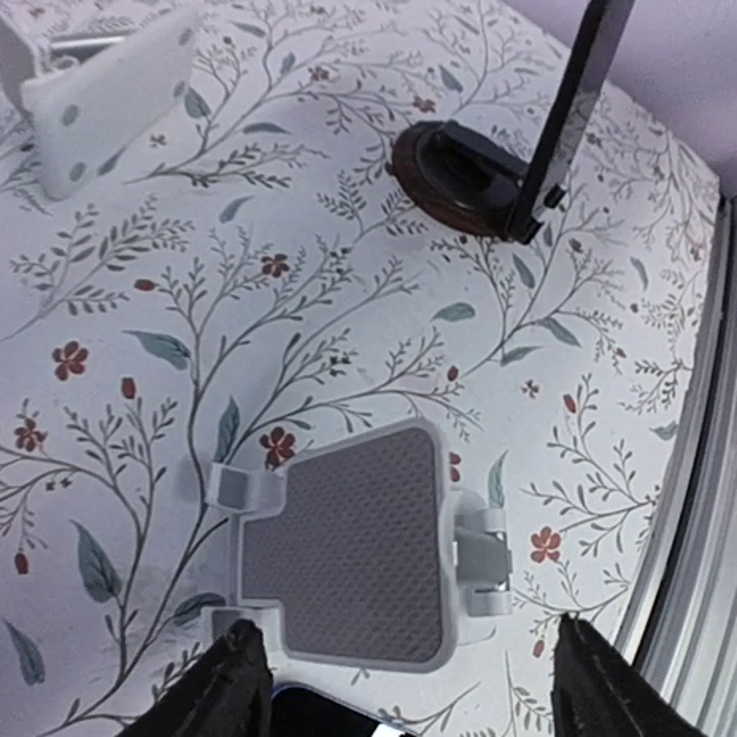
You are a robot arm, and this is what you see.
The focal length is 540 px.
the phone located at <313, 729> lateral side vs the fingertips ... left
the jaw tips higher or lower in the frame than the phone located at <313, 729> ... higher
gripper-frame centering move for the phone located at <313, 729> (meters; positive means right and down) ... [-0.04, 0.10]
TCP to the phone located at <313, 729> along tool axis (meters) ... 0.03
